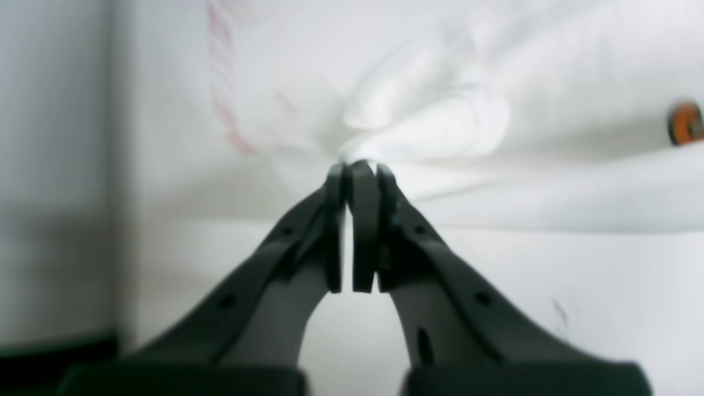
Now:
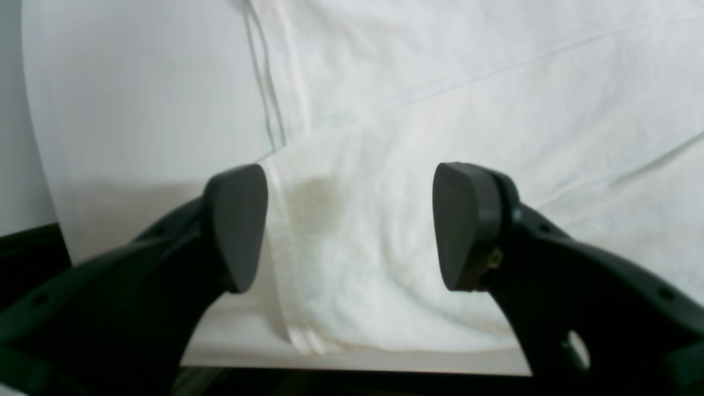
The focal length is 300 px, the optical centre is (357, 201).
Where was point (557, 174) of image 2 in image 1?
out of view
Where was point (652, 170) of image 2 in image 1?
out of view
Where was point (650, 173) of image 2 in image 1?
out of view
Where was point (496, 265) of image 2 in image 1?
on the gripper
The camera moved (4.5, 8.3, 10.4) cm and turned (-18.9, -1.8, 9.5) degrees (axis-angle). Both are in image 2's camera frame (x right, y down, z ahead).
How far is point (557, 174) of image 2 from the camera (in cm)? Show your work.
Match in image 1: out of view, so can't triangulate
Estimated depth ≈ 15.5 cm
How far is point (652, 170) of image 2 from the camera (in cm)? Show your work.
Match in image 1: out of view, so can't triangulate
Estimated depth ≈ 14.3 cm
